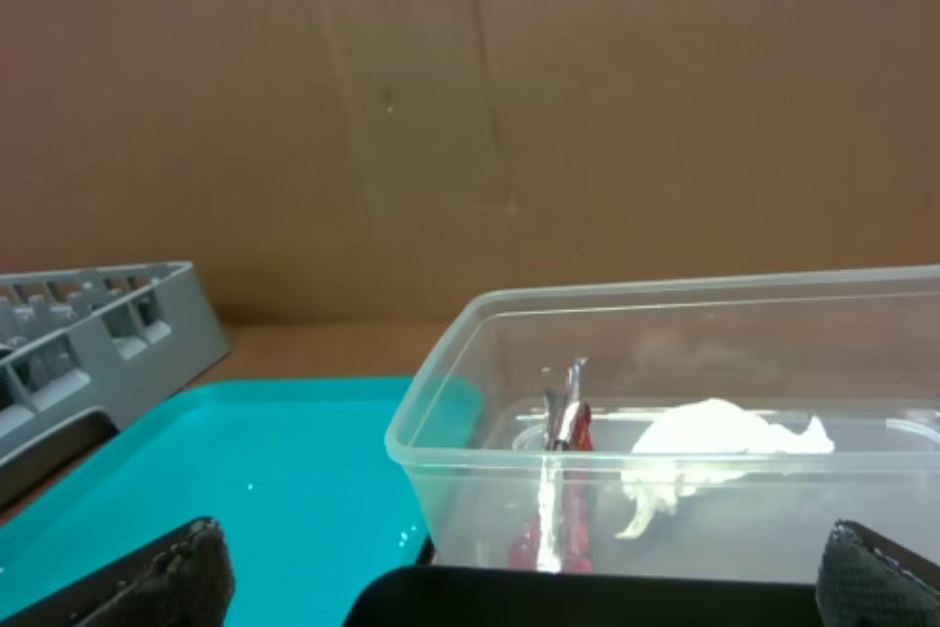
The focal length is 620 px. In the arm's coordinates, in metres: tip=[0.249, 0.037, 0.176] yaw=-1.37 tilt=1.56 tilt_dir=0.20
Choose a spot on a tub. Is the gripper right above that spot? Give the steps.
Tub: pixel (776, 301)
Where the gripper would land: below the image
Offset right in the image ≈ 0.147 m
Offset up in the image ≈ 0.292 m
Image right, in the arm's axes = (cos(yaw), sin(yaw)) = (cos(-1.37), sin(-1.37)) = (0.199, -0.980)
Image up, in the arm's axes = (-sin(yaw), cos(yaw)) = (0.980, 0.199)
Move = offset right × image right + offset up × image up = 0.147 × (0.199, -0.980) + 0.292 × (0.980, 0.199) = (0.315, -0.086) m
Goal = tip + move = (0.249, 0.037) + (0.315, -0.086) = (0.564, -0.049) m
Distance to move = √(0.315² + (-0.086)²) = 0.327 m
Lined up (within 0.02 m)? 0.327 ≥ 0.02, so no
